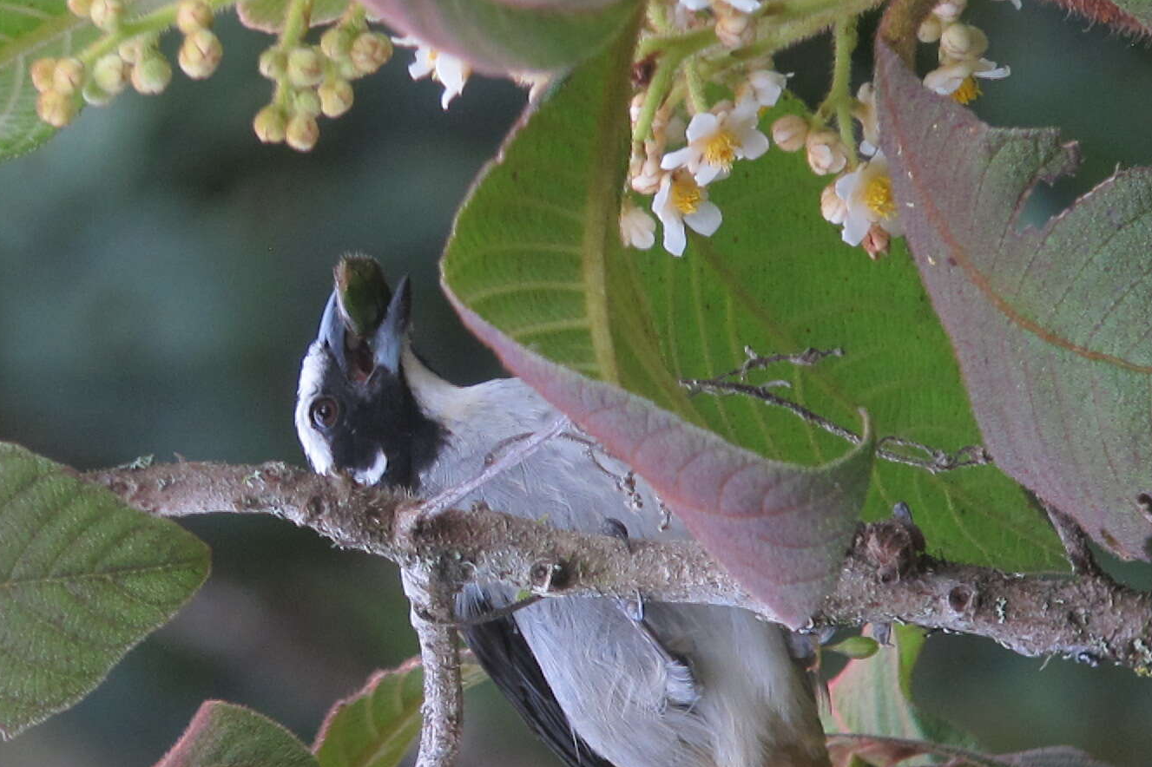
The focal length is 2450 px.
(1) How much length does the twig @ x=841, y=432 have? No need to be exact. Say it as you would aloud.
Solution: five centimetres
